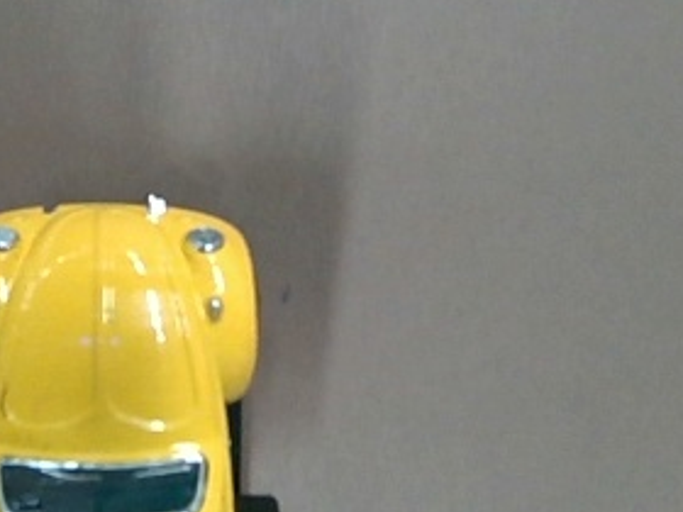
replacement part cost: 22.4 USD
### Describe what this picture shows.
A top-down view of the front part of a shiny yellow Beetle-style toy car on a plain grey-brown surface.

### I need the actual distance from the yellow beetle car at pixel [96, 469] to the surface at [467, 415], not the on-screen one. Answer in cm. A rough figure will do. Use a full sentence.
Taking depth into account, the yellow beetle car at pixel [96, 469] and the surface at [467, 415] are 8 centimeters apart.

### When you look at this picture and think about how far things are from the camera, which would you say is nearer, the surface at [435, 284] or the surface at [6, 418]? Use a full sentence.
Of the surface at [435, 284] and the surface at [6, 418], the shallower in depth is the surface at [6, 418].

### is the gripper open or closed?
Can't tell, no gripper fingers are clearly visible in the frame.

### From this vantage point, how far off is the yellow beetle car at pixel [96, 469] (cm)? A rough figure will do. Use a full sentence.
In camera coordinates, the yellow beetle car at pixel [96, 469] has a depth of 12 centimeters.

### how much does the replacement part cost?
22.4 USD

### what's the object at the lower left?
a yellow toy car

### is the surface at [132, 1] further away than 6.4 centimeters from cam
Yes

